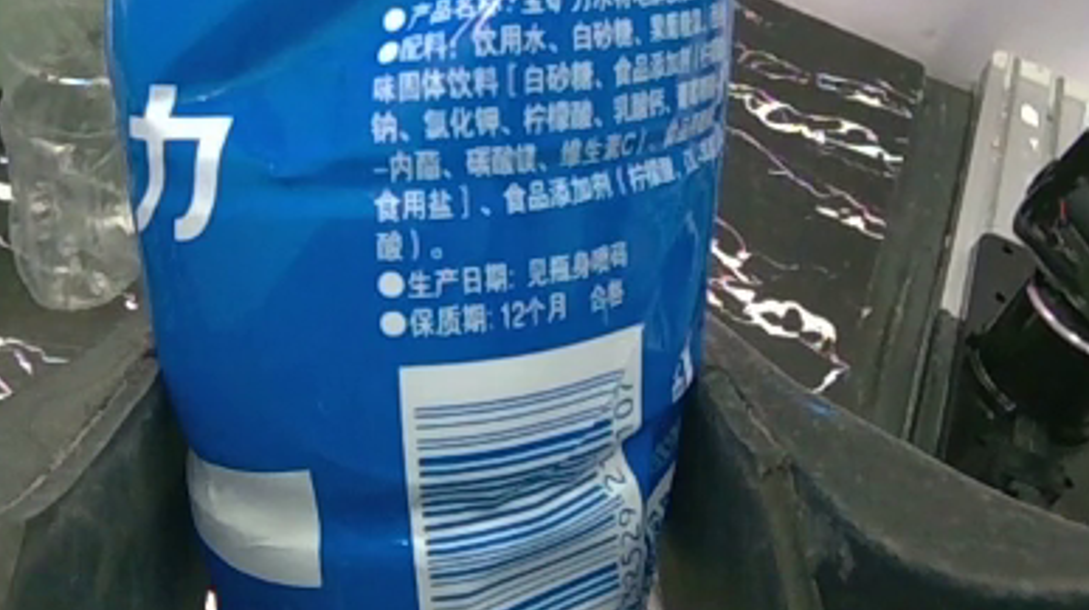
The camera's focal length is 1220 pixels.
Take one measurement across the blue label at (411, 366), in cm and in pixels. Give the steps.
Actual size ≈ 4.6 cm
Edge pixels: (169, 388), (698, 341)
Size in pixels = √((698 − 169)² + (388 − 341)²) = 531 px
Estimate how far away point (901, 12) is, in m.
0.793
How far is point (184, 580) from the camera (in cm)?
12.1
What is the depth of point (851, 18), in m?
0.813
